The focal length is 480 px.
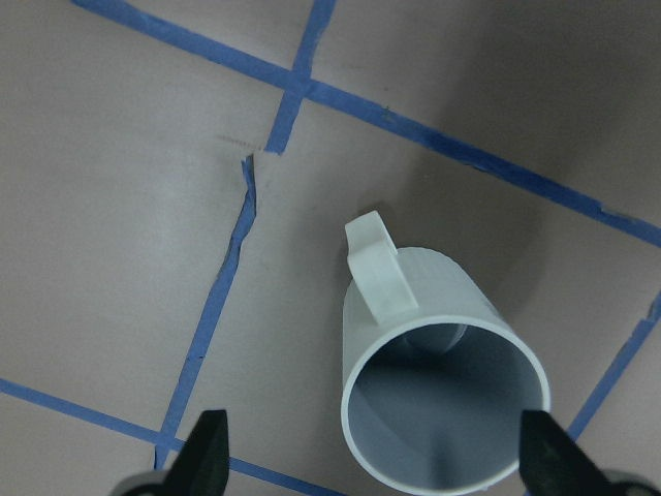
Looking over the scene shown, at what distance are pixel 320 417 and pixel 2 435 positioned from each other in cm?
20.6

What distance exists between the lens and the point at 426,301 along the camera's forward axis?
19.0cm

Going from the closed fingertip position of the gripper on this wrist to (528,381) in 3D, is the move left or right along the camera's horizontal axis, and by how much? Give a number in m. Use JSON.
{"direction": "right", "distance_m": 0.068}

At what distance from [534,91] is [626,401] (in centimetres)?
20.2

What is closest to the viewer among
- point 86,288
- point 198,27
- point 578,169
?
point 198,27

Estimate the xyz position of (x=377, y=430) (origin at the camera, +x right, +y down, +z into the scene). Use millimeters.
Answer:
(20, 84, 222)

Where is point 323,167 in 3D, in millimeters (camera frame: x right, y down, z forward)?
(-5, -44, 254)

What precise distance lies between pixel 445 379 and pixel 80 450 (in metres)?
0.239

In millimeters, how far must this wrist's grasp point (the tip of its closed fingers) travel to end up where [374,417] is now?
74

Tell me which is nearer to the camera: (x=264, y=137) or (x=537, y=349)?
(x=264, y=137)

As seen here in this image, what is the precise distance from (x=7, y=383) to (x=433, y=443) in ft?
0.847

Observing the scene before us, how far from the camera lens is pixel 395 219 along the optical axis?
0.263 m

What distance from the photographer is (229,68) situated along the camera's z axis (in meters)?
0.239

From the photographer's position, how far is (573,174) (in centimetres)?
25.5

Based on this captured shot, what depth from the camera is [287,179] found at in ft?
0.840

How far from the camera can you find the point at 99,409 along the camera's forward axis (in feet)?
0.988

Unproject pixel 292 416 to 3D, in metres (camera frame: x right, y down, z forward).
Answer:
(-0.026, 0.106, 0.303)

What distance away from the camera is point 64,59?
0.237 m

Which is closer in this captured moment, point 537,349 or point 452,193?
point 452,193

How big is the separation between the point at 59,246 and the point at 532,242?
0.264 meters

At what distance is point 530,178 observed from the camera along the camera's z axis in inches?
10.06

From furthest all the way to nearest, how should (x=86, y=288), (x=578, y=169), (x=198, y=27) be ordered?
(x=86, y=288) > (x=578, y=169) > (x=198, y=27)

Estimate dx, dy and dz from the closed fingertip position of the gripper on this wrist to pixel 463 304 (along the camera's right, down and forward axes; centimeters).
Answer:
(3.9, -3.6, 2.9)

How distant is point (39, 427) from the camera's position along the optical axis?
0.305 m

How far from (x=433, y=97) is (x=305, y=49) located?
6.9 cm

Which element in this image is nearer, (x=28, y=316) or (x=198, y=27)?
(x=198, y=27)

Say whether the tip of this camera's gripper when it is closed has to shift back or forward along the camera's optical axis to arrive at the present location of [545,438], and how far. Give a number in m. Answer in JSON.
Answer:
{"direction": "back", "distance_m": 0.033}
